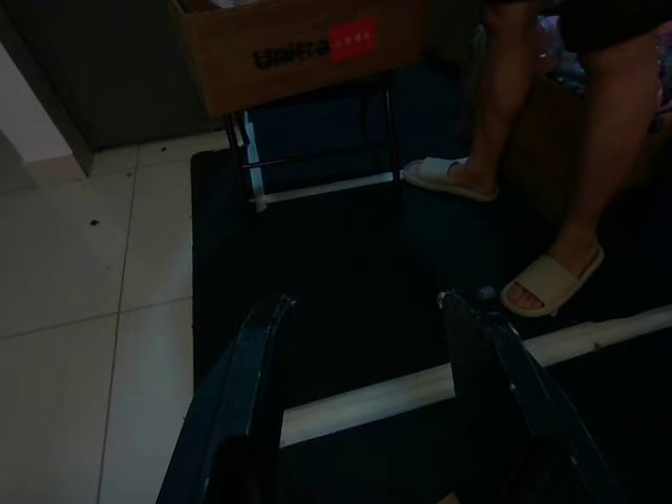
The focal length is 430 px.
- sensor-to-pale strip near 419,383 distance (cm): 83.6
- lens-to-pixel 511,333 distance (cm): 8.9
- pixel 105,356 vs pixel 419,156 closest: pixel 105,356
